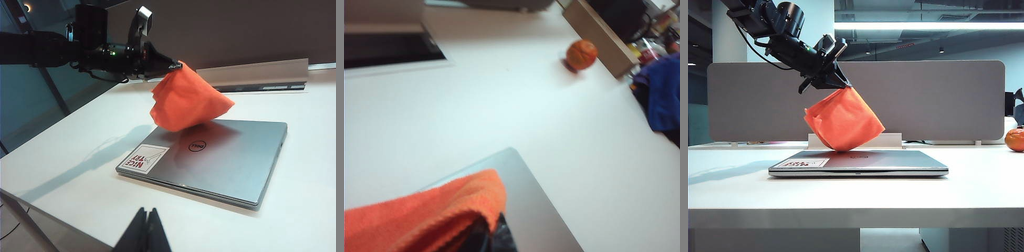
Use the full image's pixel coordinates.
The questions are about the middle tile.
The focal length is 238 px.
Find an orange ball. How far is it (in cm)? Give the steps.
Pixel: (581, 54)
Endpoints: (571, 45), (591, 65)
Apparent span = √((591 - 571)² + (65 - 45)²) = 28 px
Actual span ≈ 7.3 cm
Depth = focal length · actual span / apparent span = 238 · 7.3 / 28 = 62.0 cm
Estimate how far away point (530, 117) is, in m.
0.45
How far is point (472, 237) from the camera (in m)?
0.08
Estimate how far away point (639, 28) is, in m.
0.89
